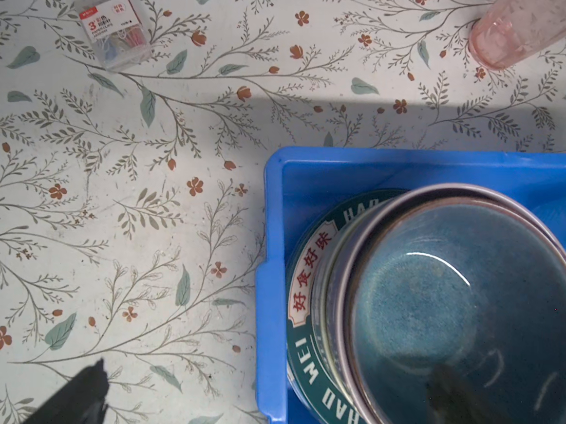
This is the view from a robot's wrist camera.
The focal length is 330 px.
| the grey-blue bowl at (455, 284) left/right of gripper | Right. |
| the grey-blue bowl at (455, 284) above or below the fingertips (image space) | Above. |
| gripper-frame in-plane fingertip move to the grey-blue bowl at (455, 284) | Right: 5.7 in, down: 2.9 in. |
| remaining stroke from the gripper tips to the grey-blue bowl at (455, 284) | 4.9 in. |
